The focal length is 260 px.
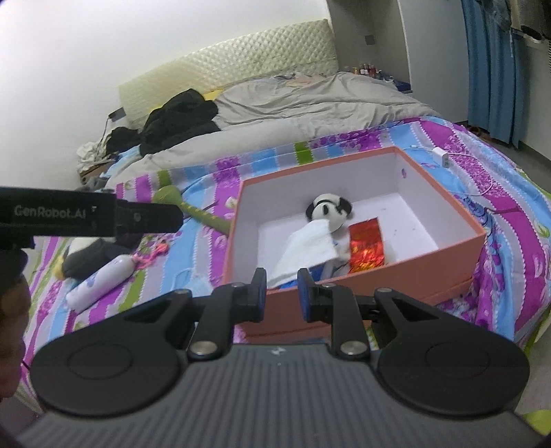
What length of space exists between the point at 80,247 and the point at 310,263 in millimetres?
595

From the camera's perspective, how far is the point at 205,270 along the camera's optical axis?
0.508m

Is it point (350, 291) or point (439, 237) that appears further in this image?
point (439, 237)

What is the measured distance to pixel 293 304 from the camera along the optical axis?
279 mm

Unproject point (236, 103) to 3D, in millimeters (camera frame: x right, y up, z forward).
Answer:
(-205, 531, 1134)

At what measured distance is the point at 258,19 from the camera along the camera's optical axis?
1.611 metres

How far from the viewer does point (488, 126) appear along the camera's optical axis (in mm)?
1586

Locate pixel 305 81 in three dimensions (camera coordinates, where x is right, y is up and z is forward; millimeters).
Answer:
(144, 711, 1230)

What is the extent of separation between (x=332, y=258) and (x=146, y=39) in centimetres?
225.8

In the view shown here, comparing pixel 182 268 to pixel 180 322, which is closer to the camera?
pixel 180 322

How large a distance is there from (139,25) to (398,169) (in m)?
2.263

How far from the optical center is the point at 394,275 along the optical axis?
26.1 cm

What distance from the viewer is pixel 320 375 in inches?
2.01

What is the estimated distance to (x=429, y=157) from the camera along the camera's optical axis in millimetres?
616

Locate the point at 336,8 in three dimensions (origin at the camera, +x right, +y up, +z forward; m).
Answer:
(0.472, 1.688, 1.549)

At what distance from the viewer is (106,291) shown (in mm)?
503

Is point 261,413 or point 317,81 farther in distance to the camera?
point 317,81

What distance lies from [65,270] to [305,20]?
7.332ft

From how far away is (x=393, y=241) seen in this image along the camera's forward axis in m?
0.434

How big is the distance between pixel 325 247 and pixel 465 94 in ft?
7.668

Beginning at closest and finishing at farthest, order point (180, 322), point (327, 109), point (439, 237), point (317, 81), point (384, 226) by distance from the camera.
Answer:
point (180, 322) → point (439, 237) → point (384, 226) → point (327, 109) → point (317, 81)

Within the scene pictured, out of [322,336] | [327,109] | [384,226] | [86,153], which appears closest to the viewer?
[322,336]

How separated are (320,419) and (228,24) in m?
2.251
